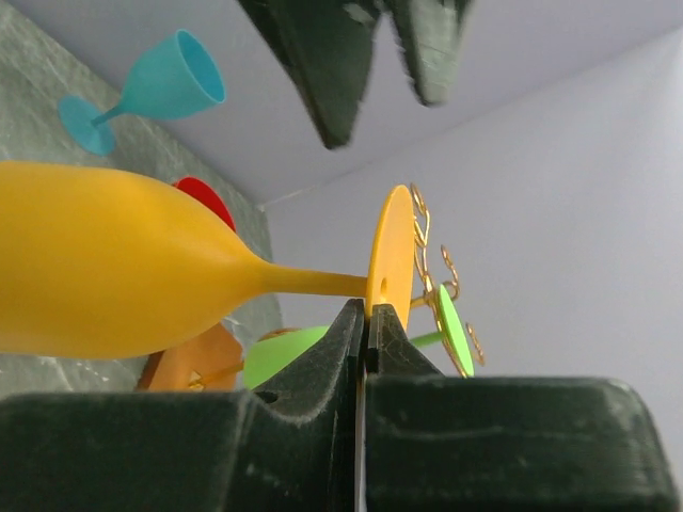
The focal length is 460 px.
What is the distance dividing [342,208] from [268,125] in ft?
0.718

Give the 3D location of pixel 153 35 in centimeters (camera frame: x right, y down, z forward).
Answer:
(-24.4, -28.8, 62.8)

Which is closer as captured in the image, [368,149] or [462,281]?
[462,281]

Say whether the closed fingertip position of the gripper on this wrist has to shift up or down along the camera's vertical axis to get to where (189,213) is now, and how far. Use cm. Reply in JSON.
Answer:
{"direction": "up", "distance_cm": 3.4}

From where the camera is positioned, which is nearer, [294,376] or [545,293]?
[294,376]

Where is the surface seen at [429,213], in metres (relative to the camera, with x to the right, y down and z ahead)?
(0.165, -0.078, 0.848)

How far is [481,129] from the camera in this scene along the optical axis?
0.872m

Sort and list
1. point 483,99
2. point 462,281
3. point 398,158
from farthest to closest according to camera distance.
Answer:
1. point 398,158
2. point 483,99
3. point 462,281

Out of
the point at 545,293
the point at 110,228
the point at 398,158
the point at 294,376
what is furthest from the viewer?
the point at 398,158

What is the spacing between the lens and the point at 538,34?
0.740 metres

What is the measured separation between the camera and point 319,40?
0.180 metres

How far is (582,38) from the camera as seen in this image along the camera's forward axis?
0.765 metres

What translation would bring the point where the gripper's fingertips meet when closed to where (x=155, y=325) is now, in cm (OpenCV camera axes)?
(-7.6, 0.7, 2.4)

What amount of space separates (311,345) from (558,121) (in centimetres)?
69.9

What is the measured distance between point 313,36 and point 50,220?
0.114m

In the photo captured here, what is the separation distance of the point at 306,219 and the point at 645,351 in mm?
640

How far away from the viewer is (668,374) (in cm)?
60.2

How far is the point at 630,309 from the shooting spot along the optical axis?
65.3cm

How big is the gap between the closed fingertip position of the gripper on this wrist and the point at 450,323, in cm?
20.0

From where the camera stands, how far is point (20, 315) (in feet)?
0.558

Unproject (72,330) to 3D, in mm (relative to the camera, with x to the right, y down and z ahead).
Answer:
(-93, 26, 171)

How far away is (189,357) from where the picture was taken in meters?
0.569

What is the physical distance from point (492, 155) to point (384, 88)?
238mm

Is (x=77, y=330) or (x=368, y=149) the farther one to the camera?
(x=368, y=149)

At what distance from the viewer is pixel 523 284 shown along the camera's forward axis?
730mm

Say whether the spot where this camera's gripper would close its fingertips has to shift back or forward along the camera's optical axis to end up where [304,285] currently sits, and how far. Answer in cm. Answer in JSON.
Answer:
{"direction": "forward", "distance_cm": 2.4}

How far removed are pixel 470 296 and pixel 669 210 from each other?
34.5 cm
